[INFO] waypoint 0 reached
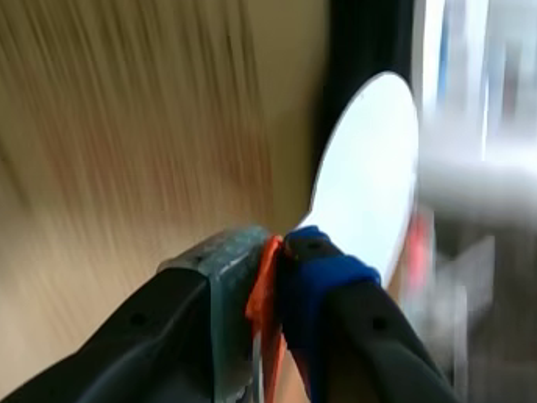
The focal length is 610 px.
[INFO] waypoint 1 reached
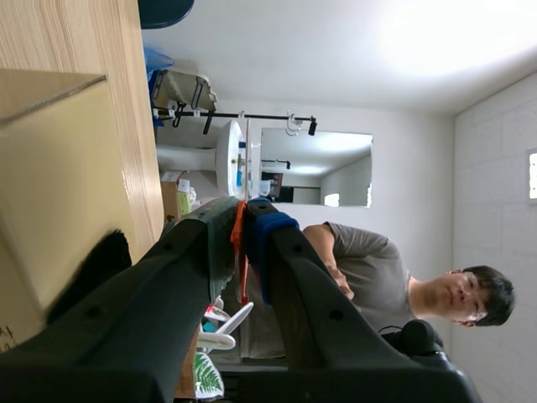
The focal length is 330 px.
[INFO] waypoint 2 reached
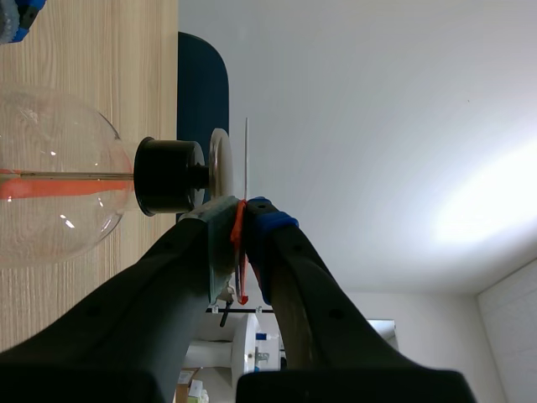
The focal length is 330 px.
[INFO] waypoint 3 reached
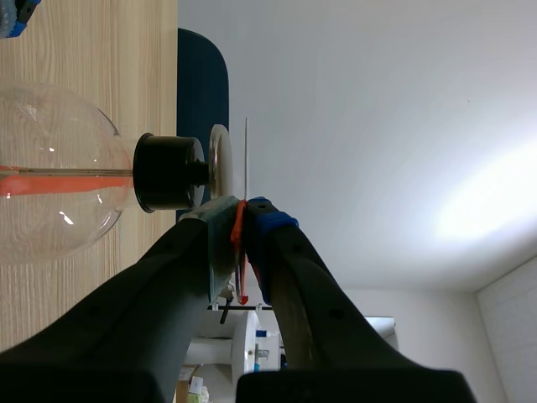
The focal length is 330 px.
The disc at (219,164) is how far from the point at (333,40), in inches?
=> 38.8
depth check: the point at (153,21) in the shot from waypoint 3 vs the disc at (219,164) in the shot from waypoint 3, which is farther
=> point at (153,21) in the shot from waypoint 3
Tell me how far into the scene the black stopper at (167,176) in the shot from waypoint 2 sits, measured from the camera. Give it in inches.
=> 5.8
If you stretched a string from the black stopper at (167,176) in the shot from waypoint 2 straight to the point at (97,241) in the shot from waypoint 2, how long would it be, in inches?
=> 2.4
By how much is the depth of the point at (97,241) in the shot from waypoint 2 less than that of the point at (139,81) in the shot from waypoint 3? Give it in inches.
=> 9.2
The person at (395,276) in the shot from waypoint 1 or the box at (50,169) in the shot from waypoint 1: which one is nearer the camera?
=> box
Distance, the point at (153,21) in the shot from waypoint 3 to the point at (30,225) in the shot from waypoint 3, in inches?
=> 15.8
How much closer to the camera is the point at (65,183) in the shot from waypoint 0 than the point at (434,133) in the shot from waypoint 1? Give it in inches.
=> 95.6
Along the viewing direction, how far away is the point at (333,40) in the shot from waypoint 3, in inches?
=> 39.1
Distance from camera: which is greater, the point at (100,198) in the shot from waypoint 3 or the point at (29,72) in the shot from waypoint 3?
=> point at (29,72) in the shot from waypoint 3
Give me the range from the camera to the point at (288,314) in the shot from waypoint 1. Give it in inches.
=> 3.2
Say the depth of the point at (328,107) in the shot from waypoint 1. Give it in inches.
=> 102.5
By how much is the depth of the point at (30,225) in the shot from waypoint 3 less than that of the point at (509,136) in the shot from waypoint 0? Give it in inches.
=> 88.8
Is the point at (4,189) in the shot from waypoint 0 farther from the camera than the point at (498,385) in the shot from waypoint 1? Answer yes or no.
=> no
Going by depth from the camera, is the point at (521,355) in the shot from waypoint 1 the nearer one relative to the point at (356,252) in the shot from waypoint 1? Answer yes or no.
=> no
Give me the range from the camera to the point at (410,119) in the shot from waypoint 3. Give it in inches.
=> 47.6
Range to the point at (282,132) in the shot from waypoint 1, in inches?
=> 105.4
